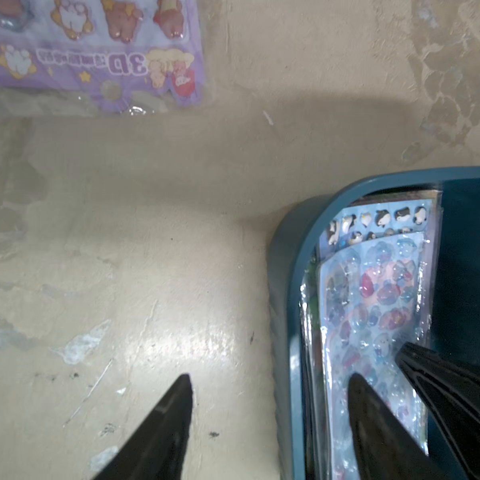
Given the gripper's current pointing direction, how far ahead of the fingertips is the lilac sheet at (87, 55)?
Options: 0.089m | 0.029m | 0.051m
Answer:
0.089m
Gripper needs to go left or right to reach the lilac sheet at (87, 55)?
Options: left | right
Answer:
left
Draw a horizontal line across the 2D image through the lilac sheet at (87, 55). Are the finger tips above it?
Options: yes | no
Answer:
no
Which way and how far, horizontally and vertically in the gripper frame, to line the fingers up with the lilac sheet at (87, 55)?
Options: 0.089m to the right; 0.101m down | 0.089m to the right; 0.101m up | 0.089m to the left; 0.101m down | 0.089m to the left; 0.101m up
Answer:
0.089m to the left; 0.101m up
